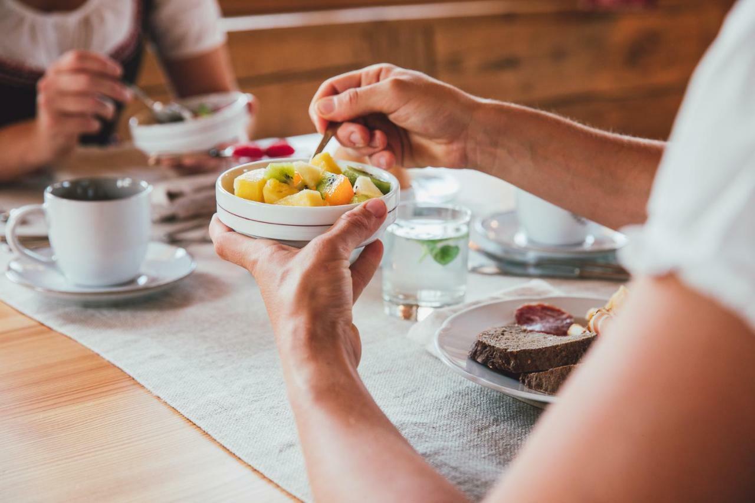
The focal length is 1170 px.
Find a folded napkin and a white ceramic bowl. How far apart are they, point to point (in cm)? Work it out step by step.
Folded napkin: pixel (444, 314), depth ≈ 90.9 cm
White ceramic bowl: pixel (291, 216), depth ≈ 78.4 cm
Offset across the image ≈ 13.1 cm
Depth offset = 90.9 - 78.4 = 12.5 cm
Total distance = √(offset across the image² + depth offset²) = √(13.1² + 12.5²) = 18.1 cm
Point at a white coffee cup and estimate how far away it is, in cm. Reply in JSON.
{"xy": [91, 229], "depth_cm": 95.1}
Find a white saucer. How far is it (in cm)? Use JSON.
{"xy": [145, 283], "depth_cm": 98.3}
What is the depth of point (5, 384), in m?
0.83
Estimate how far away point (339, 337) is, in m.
0.71
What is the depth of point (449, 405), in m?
0.80
